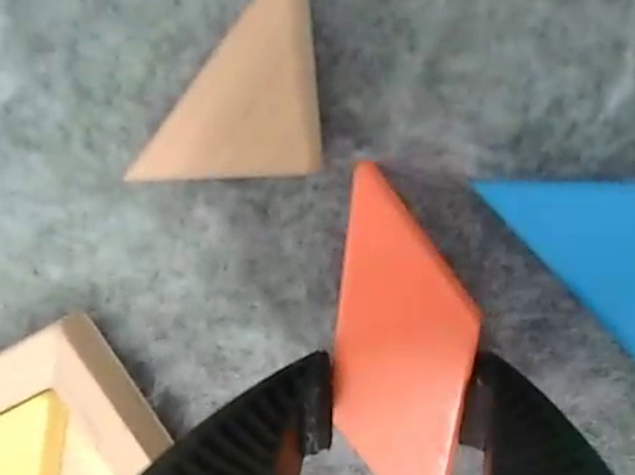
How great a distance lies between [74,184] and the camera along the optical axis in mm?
128

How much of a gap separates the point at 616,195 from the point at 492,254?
2.4cm

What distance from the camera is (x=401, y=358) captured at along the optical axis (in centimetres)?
11.3

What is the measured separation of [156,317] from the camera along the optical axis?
131 millimetres

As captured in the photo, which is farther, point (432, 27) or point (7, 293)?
point (7, 293)

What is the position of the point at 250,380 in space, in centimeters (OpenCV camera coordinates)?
(-1.4, 2.9, 13.0)

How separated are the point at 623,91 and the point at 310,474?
9.5cm

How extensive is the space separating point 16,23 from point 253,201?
5.2 cm

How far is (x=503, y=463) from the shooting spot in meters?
0.089

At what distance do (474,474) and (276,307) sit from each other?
0.172 ft

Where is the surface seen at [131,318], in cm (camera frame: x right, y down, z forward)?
(-3.8, 1.7, 13.2)

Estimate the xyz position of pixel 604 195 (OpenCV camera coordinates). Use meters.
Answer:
(0.046, -0.007, 0.098)

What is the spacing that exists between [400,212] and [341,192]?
13 mm

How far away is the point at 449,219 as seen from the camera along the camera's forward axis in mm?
113

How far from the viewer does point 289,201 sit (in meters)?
0.119

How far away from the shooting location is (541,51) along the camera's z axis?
10.3cm

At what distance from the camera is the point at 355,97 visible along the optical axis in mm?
112

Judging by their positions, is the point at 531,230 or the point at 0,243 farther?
the point at 0,243

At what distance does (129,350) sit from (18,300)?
2.5 cm

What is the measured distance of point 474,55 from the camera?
0.346 feet

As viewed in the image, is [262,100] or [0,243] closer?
[262,100]
